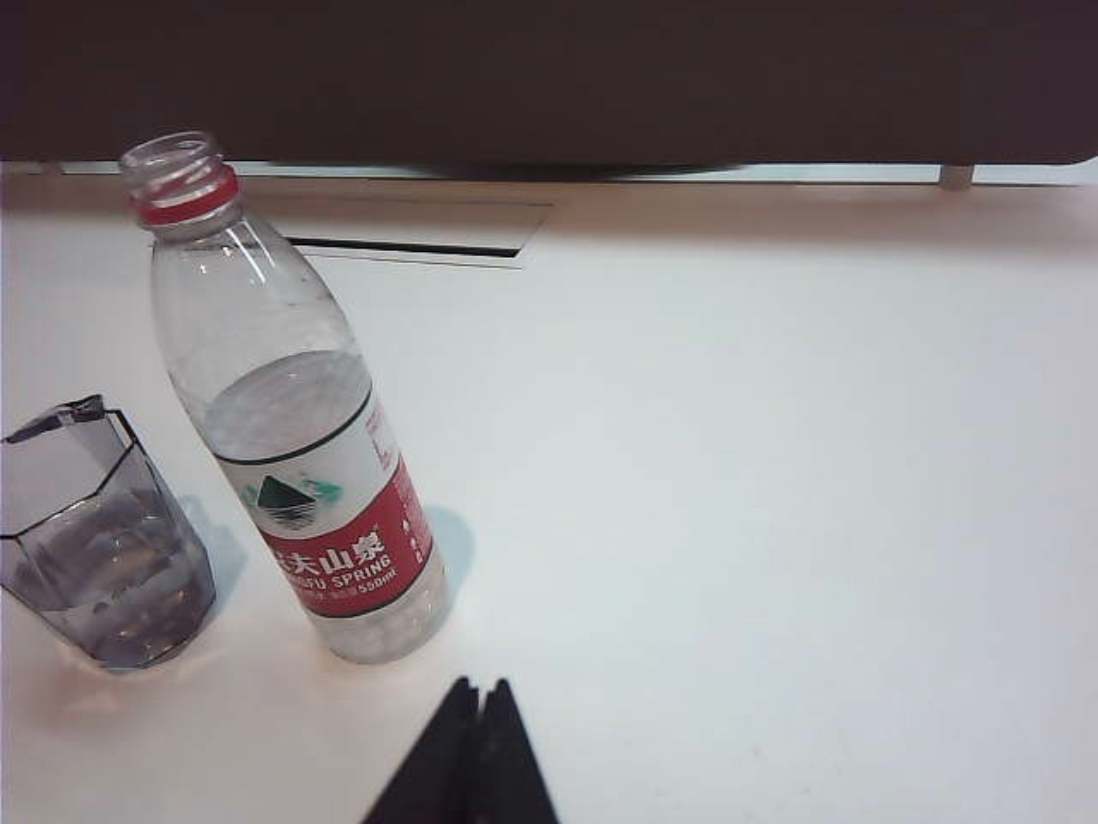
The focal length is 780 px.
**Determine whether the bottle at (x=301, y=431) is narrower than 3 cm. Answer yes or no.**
no

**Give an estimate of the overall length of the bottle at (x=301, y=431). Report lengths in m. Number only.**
0.225

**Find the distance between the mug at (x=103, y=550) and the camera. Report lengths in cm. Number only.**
32.4

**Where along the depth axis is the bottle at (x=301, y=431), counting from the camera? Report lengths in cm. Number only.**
26.7

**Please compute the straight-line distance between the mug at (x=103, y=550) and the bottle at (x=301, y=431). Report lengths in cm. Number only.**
12.6

